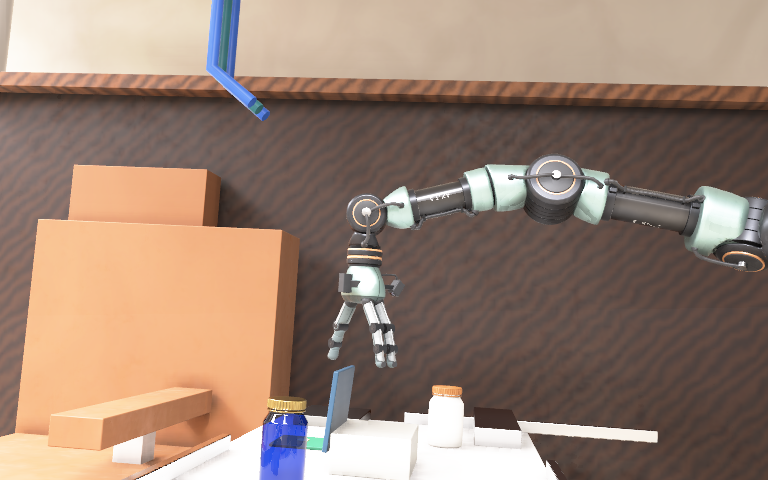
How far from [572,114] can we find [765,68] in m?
1.294

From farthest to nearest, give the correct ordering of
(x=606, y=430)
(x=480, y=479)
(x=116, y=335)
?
(x=116, y=335) > (x=606, y=430) > (x=480, y=479)

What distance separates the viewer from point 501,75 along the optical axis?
9.280ft

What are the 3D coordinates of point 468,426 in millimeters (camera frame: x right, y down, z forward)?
(188, 414, 1631)

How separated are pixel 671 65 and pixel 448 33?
0.849 meters

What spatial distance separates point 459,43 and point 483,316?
139.8 centimetres

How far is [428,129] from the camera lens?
6.275 ft

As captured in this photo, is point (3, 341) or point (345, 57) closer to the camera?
point (3, 341)

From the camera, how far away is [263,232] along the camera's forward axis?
1691 millimetres

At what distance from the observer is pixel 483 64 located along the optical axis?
2.841 m

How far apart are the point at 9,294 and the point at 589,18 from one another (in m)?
2.218

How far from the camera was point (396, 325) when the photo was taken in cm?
186.6

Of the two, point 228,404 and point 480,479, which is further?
point 228,404

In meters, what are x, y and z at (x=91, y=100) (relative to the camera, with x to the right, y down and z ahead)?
(-0.809, -0.386, 2.032)

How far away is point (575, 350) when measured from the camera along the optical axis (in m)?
1.809

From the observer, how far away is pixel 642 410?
1.776m

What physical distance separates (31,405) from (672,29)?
8.146ft

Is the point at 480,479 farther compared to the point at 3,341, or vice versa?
the point at 3,341

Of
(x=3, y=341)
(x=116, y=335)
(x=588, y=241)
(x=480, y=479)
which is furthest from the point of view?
(x=3, y=341)

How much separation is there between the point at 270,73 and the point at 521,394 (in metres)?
1.730

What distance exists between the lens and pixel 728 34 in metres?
2.746

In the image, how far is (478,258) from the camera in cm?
186.1

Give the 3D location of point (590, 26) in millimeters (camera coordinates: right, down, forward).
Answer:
(790, -817, 2809)
